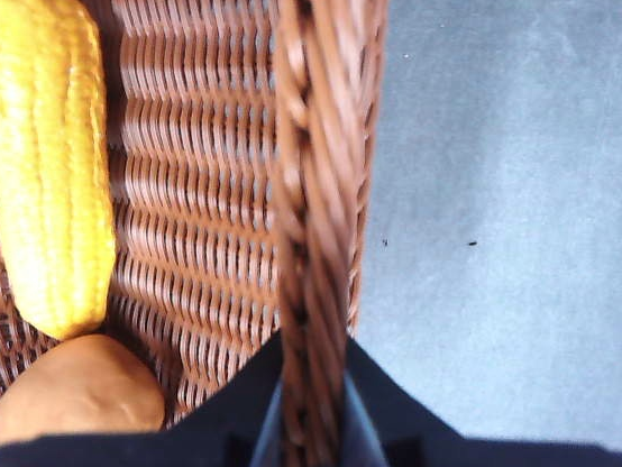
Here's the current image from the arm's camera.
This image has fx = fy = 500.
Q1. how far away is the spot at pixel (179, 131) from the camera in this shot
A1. 0.197 meters

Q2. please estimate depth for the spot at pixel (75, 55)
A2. 0.193 meters

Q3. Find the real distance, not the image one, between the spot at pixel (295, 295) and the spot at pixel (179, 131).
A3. 0.119 meters

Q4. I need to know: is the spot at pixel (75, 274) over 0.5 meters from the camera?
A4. No

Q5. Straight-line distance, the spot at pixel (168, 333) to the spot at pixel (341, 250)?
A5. 0.140 meters

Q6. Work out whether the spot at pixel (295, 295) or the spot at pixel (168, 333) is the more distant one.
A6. The spot at pixel (168, 333)

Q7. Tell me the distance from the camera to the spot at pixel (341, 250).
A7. 0.098 meters

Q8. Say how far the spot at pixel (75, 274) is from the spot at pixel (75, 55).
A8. 0.087 meters

